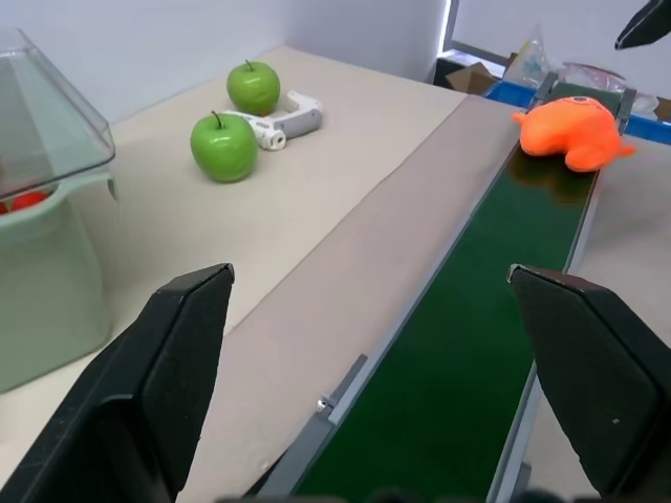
Give me the range from the camera to the toy at (x=571, y=130). Report lengths in centimetres. A rough figure will do. Answer: 39
For this image, determine the depth of point (x=177, y=457). Report lengths in centimetres. A rough figure will do. Answer: 7
In terms of depth, which comes first from the camera: point (x=412, y=450) or point (x=252, y=413)? Answer: point (x=412, y=450)
From this vantage point, how far off is point (x=436, y=136), in centimetres? A rough figure will do. Answer: 58
Distance of point (x=283, y=162) from the lens, in centimetres? A rough figure will do. Answer: 52
In the actual world, point (x=412, y=450) is how far from point (x=544, y=130), in centimetres? A rough figure will do. Answer: 33
From point (x=526, y=436), how far is the toy at (x=571, y=130), in centimetres? A rough figure will do. Answer: 30
Say how far point (x=177, y=457) is from point (x=283, y=162). Report lengths in centimetres. A rough figure will do. Answer: 47
